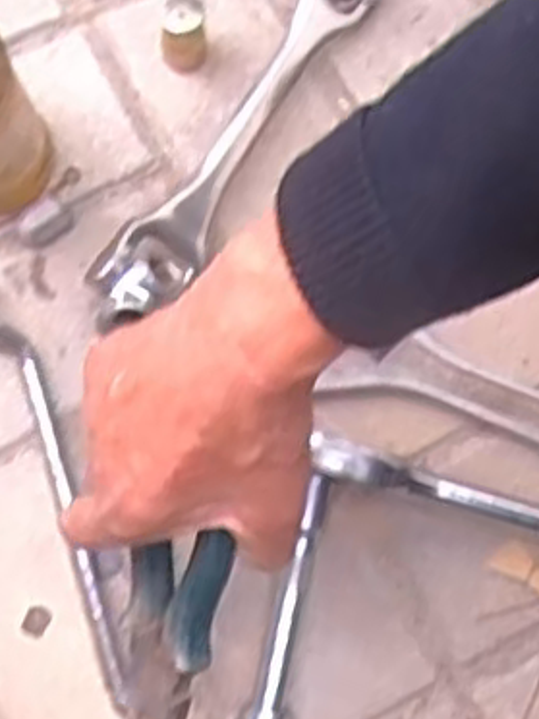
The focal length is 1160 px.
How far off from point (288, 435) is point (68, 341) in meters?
0.206

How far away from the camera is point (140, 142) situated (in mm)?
615

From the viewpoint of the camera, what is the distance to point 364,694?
0.563 meters

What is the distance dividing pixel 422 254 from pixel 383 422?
25.4 cm

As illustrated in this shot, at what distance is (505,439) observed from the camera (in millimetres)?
584

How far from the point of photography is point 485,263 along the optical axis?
343 mm

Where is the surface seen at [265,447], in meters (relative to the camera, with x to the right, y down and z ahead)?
(-0.002, 0.031, 0.414)

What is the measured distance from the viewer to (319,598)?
0.570 m

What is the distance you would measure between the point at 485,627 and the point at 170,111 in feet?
1.016

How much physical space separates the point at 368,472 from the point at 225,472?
0.136m

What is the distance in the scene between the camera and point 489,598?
57.1 cm

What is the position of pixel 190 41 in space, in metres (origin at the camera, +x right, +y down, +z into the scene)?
(-0.041, -0.166, 0.594)

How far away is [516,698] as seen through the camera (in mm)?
564

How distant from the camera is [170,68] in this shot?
0.615m

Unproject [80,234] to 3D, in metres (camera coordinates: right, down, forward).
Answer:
(-0.099, -0.066, 0.600)

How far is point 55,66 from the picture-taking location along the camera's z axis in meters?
0.619
